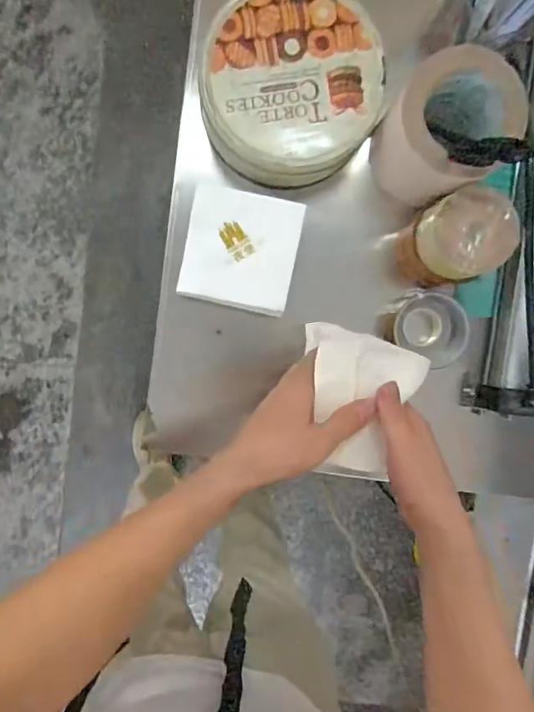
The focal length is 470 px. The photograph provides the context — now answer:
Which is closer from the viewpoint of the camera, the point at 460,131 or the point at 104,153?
the point at 460,131

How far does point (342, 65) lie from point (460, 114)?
0.128m

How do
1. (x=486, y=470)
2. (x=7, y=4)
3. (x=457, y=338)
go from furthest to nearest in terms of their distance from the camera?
(x=7, y=4)
(x=486, y=470)
(x=457, y=338)

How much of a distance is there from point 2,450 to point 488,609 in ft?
4.122

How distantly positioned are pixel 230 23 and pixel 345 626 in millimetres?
1379

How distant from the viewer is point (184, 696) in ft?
1.475

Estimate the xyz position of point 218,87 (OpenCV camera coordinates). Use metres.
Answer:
(-0.050, -0.268, 0.467)

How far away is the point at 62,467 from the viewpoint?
1.246 meters

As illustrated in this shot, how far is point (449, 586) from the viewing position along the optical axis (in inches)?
14.96

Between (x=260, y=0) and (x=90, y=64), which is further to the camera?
(x=90, y=64)

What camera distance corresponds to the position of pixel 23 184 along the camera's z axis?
1243mm

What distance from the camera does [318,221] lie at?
0.627 metres

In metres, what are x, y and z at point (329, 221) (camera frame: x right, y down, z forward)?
(0.081, -0.177, 0.622)

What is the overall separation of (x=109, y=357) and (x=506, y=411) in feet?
3.387

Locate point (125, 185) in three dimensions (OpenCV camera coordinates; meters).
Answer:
(-0.379, -0.455, 1.233)

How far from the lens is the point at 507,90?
1.496ft

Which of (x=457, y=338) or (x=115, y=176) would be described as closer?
(x=457, y=338)

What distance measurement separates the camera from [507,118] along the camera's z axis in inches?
18.01

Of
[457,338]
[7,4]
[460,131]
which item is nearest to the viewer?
[460,131]

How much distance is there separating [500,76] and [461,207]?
0.416 ft

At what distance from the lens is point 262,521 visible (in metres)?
1.018

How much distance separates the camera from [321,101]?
480 mm

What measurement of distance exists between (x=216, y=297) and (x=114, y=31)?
118.9cm
